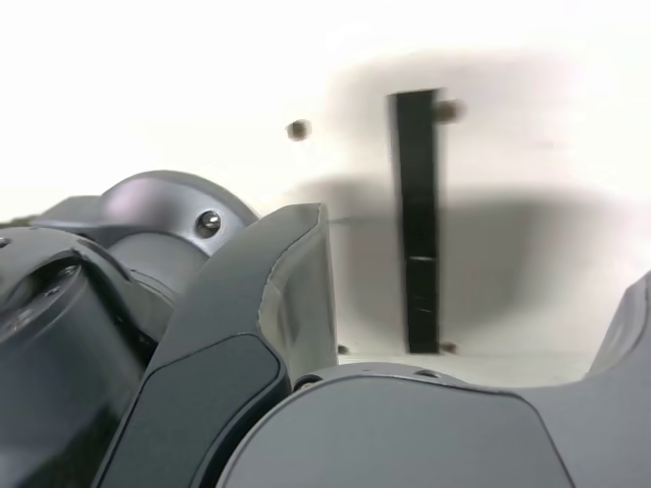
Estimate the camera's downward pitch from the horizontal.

58°

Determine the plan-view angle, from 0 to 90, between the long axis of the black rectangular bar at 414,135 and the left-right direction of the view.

81°

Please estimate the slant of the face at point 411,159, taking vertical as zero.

89°

